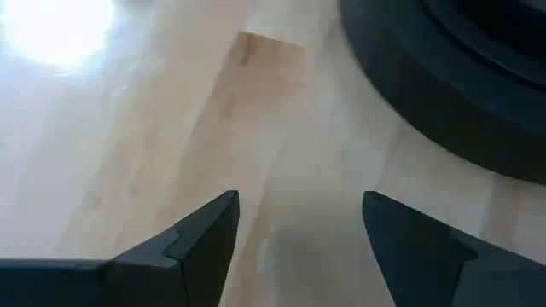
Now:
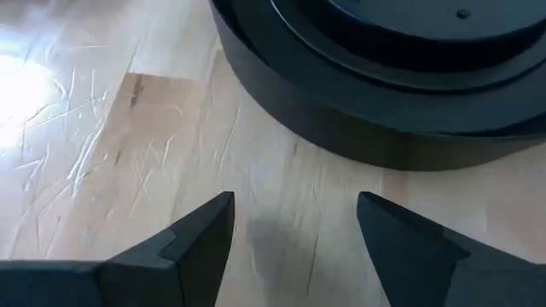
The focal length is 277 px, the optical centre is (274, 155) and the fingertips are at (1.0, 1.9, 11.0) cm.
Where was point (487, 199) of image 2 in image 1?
out of view
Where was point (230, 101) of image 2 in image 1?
[339, 74]
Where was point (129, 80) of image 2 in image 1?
[241, 39]
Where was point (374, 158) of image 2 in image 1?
[493, 162]
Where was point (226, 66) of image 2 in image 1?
[340, 37]
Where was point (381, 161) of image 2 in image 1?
[505, 169]
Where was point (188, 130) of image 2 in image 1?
[293, 101]
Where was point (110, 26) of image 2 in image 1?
out of view
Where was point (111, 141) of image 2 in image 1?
[221, 99]
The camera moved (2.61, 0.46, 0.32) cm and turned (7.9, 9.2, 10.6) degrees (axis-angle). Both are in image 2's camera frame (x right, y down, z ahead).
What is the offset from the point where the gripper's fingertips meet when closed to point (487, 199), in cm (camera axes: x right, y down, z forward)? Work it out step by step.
In image 1: out of view, so can't triangulate
Depth by eye ≈ 12.2 cm
Right of the camera = (x − centre x) × depth ÷ focal length = (487 − 274) × 12.2 ÷ 277 = 9.4 cm
Down from the camera = (y − centre y) × depth ÷ focal length = (199 − 155) × 12.2 ÷ 277 = 1.9 cm
Offset = (right, down, depth) − fingertips = (9.4, 1.9, 12.2) − (1.0, 1.9, 11.0) = (8.4, 0.0, 1.2) cm
Between the fingers? no
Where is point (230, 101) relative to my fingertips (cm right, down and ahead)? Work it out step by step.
In image 1: (339, 74)
Lens distortion: small
With the camera's turn undone = (339, 74) rotated by (-7.9, -9.2, -10.6) degrees = (281, 109)
Shift in x = 281 − 230 = 51 px
Pixels from centre = 281 − 274 = 7 px
Depth = (focal length × move right − pixels from centre × move ahead) ÷ shift = (277 × 2.61 − 7 × 0.32) ÷ 51 = (722.97 − 2.24) ÷ 51 = 720.73 ÷ 51 = 14.1 cm
Right of the camera = (x − centre x) × depth ÷ focal length = (230 − 274) × 14.1 ÷ 277 = -2.2 cm
Down from the camera = (y − centre y) × depth ÷ focal length = (101 − 155) × 14.1 ÷ 277 = -2.7 cm
Offset = (right, down, depth) − fingertips = (-2.2, -2.7, 14.1) − (1.0, 1.9, 11.0) = (-3.2, -4.6, 3.1) cm
Between the fingers? no
